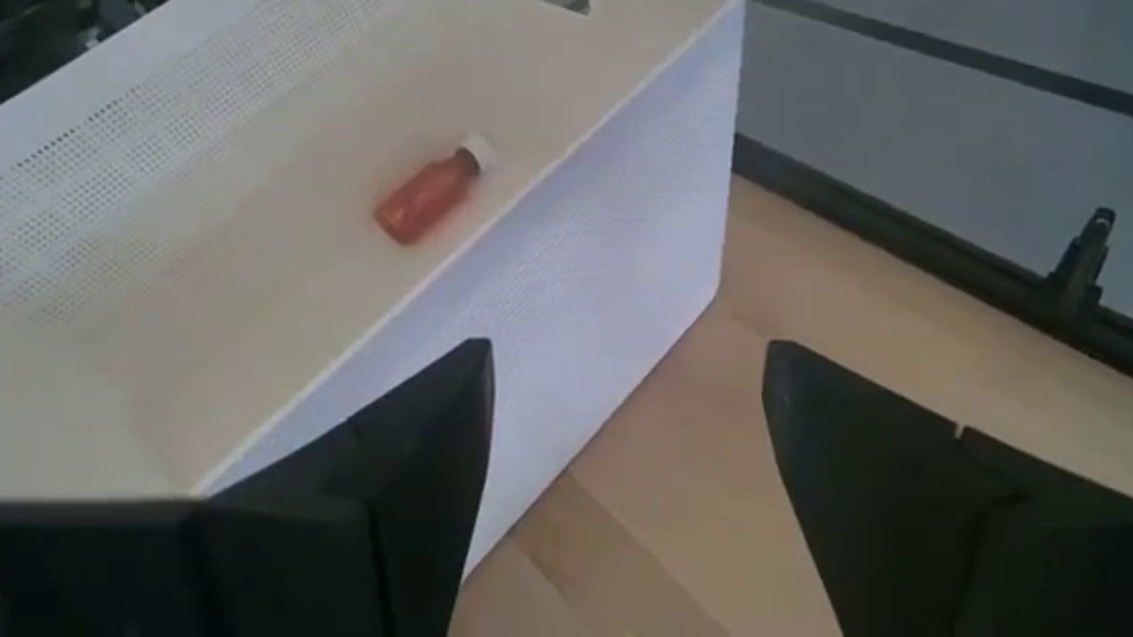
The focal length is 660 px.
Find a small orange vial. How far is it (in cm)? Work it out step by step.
Pixel: (417, 205)
Endpoints: (386, 232), (487, 143)
Span in pixels = √((487 - 386)² + (232 - 143)²) = 135 px
Actual span ≈ 10.5 cm
Distance from the camera = focal length · actual span / span in pixels = 660 · 10.5 / 135 = 51.3 cm
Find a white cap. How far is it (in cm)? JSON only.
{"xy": [476, 145], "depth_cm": 52.0}
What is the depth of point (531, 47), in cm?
42.5
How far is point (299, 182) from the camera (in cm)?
48.3
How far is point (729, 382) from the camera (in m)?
0.397
